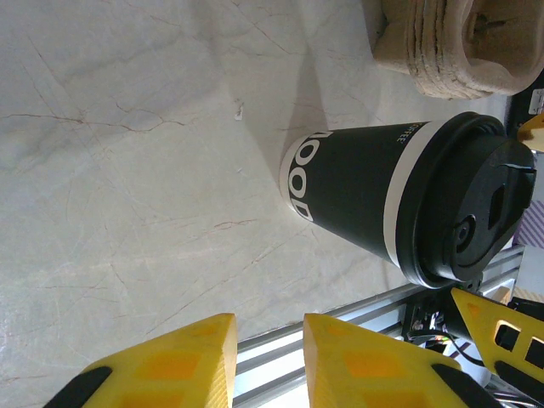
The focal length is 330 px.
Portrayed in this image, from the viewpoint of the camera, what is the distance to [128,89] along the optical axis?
166 mm

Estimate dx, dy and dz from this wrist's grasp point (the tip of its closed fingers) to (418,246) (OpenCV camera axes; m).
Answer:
(0.069, -0.016, 0.060)

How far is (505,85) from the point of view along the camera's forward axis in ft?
0.738

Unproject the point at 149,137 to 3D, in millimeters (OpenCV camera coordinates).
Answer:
(-63, -36, 177)

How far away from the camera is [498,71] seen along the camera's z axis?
22.1cm

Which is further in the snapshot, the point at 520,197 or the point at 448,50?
the point at 448,50

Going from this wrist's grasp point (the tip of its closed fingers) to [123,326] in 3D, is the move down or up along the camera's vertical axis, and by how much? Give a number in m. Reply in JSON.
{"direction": "down", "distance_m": 0.035}

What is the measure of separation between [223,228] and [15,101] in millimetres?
125

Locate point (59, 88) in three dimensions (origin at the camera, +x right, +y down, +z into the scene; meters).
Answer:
(-0.093, -0.052, 0.148)

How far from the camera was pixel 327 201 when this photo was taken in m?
0.194

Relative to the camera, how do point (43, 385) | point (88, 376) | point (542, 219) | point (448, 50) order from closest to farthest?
point (88, 376) < point (43, 385) < point (448, 50) < point (542, 219)

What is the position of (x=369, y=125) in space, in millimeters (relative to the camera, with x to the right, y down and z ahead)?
(87, -68, 284)

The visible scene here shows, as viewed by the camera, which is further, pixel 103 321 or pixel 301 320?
pixel 301 320

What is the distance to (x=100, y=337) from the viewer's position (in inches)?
7.22

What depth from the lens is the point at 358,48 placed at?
10.09 inches

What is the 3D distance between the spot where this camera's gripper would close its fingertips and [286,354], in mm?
211

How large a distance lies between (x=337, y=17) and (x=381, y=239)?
168 mm

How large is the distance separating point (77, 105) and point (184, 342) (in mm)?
131

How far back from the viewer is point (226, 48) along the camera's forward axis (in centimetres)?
19.2

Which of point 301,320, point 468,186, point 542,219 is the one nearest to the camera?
point 468,186

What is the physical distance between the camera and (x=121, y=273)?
0.183 meters

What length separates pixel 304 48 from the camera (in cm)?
22.5

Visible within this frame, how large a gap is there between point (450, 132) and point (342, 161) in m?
0.057

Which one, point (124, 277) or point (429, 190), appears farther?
point (124, 277)

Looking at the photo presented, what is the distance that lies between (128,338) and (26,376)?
4.9 centimetres

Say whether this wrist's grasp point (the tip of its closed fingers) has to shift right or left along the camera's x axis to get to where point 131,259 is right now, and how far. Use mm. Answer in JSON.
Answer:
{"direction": "left", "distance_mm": 76}

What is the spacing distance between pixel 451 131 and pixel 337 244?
0.164 m
